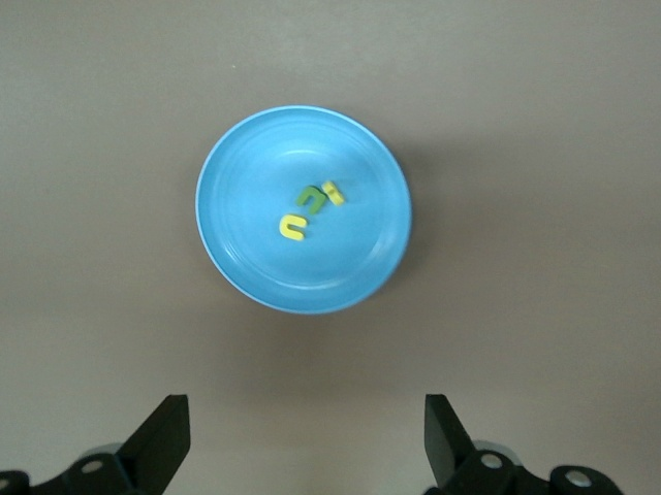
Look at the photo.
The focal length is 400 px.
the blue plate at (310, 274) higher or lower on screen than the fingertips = higher
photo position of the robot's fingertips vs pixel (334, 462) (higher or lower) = higher
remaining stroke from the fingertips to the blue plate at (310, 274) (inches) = 9.5
